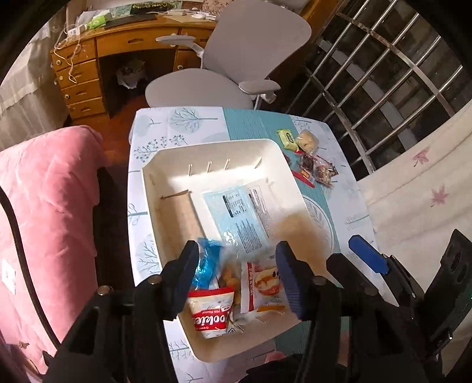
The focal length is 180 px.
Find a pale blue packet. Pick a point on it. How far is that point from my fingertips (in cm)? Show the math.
Where the fingertips would meet: pixel (234, 246), depth ≈ 13.1 cm
Pale blue packet: pixel (232, 209), depth ≈ 31.8 cm
Forward = object depth - fingertip depth = 31.8 - 13.1 = 18.7 cm
Right of the fingertips ≈ -0.5 cm
Down from the fingertips ≈ -1.8 cm
Distance = sqrt(forward^2 + right^2 + down^2) = sqrt(18.7^2 + (-0.5)^2 + (-1.8)^2) = 18.8 cm
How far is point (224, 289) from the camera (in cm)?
23.4
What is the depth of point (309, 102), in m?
0.734
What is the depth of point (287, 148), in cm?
46.0
